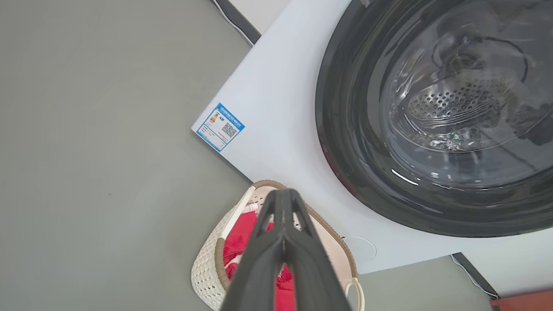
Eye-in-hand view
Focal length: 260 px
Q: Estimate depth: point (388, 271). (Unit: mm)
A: 863
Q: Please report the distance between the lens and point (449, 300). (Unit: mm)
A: 1059
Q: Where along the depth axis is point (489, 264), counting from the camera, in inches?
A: 47.0
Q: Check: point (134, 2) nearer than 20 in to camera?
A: No.
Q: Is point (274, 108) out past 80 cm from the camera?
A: No.
